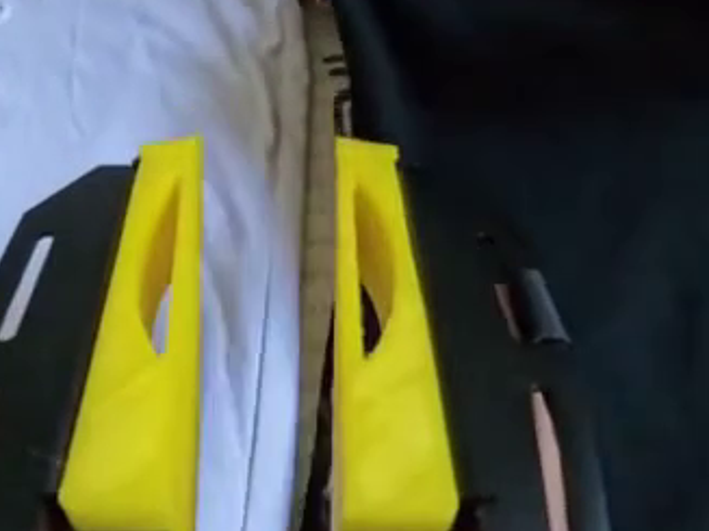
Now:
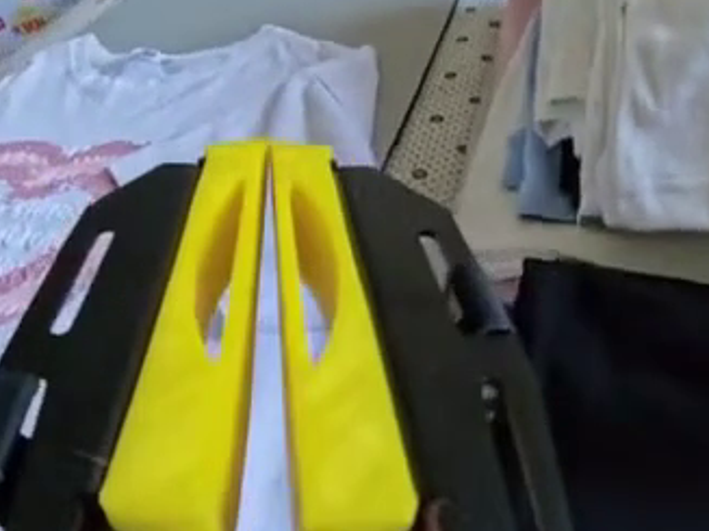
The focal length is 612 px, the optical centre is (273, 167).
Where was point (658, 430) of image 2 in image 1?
[528, 42]
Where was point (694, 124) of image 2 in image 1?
out of view
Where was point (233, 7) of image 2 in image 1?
out of view
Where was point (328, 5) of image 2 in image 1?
out of view
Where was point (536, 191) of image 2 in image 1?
out of view
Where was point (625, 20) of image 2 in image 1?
out of view
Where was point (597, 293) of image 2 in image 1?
out of view
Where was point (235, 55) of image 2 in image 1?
out of view
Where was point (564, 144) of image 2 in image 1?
out of view
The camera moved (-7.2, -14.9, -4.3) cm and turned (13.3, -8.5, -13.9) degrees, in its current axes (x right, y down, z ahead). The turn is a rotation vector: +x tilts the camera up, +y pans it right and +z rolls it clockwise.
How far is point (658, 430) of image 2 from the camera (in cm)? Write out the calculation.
Same point in image 1: (528, 42)
Lens distortion: too large to triangulate
Depth by eye ~ 39.0 cm
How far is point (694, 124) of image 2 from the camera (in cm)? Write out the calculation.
Same point in image 1: out of view, so can't triangulate
Depth by eye ~ 43.3 cm
